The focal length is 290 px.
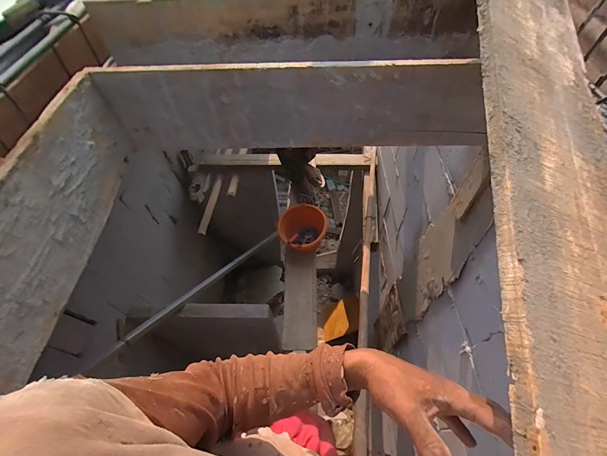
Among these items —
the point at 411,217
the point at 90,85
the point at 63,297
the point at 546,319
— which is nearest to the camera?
the point at 546,319

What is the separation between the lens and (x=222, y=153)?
85.88 inches

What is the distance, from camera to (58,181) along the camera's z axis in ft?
1.385

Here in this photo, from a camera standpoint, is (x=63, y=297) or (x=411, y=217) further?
(x=411, y=217)

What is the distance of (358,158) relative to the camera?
1948 millimetres

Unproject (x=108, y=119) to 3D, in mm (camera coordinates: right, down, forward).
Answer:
(-345, -191, 517)

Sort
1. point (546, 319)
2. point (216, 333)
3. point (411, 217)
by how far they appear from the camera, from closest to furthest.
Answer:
point (546, 319) < point (411, 217) < point (216, 333)

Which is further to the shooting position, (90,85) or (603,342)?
(90,85)

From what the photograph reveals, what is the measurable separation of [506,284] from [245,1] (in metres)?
0.582

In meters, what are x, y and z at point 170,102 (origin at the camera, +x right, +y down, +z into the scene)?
(-0.245, -0.231, 0.536)

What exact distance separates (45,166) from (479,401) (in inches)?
23.07

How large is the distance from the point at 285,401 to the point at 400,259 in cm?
129.8

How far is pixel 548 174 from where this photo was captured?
0.280 m

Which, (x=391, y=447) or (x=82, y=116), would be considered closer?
(x=82, y=116)

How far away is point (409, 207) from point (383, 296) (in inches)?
29.80

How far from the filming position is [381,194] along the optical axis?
6.308 feet

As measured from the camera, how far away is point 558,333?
0.217 meters

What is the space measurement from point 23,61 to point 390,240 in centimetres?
160.0

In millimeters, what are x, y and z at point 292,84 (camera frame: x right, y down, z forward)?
(-19, -250, 509)

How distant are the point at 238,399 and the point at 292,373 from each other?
2.68 inches

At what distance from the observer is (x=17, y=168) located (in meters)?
0.368

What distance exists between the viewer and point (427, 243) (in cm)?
114.0

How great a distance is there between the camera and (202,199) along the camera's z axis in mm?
1994
